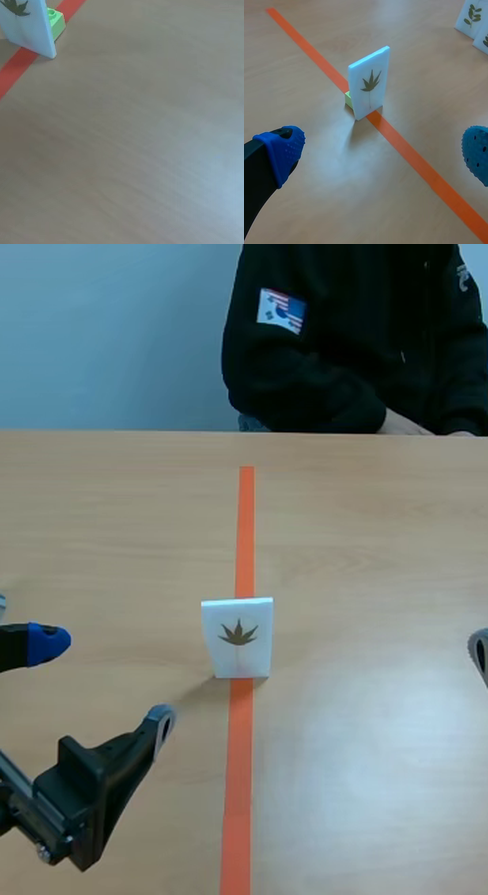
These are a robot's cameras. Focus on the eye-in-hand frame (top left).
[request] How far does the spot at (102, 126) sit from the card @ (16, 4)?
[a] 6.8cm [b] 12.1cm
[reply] b
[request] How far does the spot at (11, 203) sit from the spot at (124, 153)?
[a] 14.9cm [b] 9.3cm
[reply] b
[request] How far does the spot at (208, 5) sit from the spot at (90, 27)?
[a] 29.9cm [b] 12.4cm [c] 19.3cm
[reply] b
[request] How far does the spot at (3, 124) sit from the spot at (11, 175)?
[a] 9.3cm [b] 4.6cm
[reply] b
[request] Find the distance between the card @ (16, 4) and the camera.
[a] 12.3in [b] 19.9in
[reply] a
